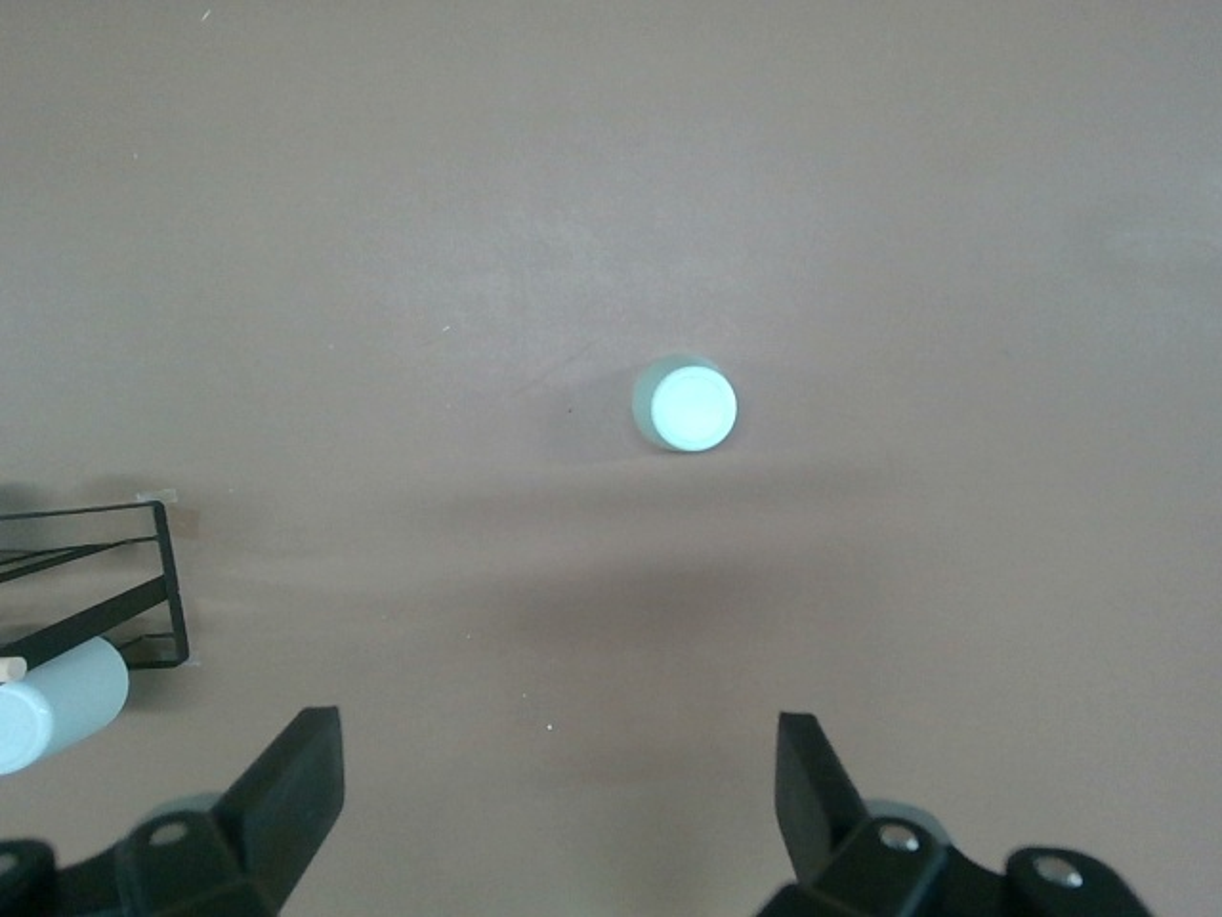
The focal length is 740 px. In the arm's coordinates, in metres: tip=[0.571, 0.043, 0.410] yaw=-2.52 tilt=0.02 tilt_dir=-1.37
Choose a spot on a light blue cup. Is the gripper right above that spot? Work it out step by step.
Light blue cup: pixel (684, 405)
Going straight down, the gripper lands at: (592, 486)
Offset right in the picture ≈ 0.061 m
Offset up in the picture ≈ 0.063 m
Picture right, in the arm's axes = (cos(yaw), sin(yaw)) = (cos(-2.52), sin(-2.52)) = (-0.813, -0.582)
Picture up, in the arm's axes = (-sin(yaw), cos(yaw)) = (0.582, -0.813)
Move = offset right × picture right + offset up × picture up = 0.061 × (-0.813, -0.582) + 0.063 × (0.582, -0.813) = (-0.013, -0.087) m
New position = tip + move = (0.571, 0.043) + (-0.013, -0.087) = (0.558, -0.044) m
Length of the move = √((-0.013)² + (-0.087)²) = 0.088 m
Lined up (within 0.02 m)? 0.088 ≥ 0.02, so no
